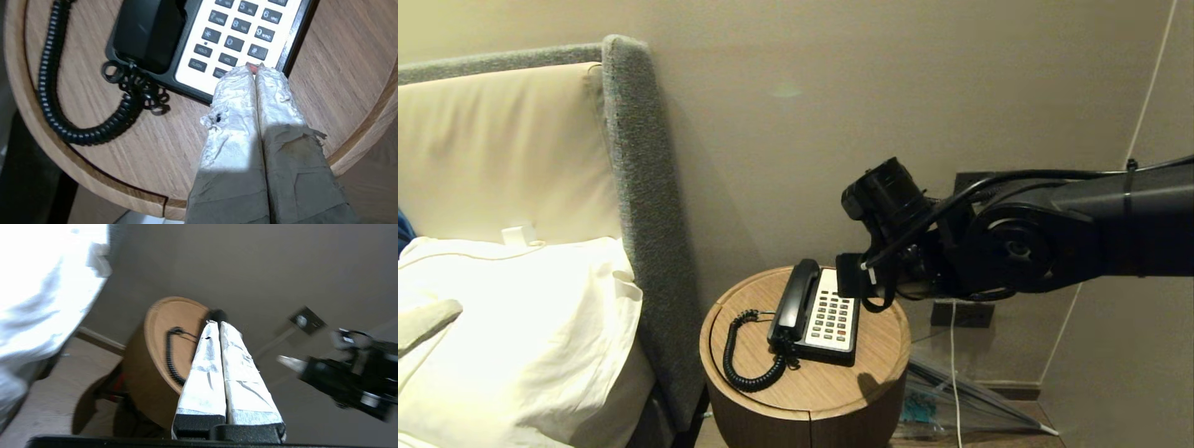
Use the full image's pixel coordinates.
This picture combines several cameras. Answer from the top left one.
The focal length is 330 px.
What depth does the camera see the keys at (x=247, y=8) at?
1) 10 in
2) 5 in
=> 1
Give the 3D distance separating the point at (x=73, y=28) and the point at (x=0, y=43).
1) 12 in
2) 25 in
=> 1
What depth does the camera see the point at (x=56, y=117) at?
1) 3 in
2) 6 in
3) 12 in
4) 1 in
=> 3
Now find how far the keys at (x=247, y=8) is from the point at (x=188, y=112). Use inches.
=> 4 in
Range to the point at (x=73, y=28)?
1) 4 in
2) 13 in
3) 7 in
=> 2
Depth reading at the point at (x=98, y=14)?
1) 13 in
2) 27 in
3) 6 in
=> 1
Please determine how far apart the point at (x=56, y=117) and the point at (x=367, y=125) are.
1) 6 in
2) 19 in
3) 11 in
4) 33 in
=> 3
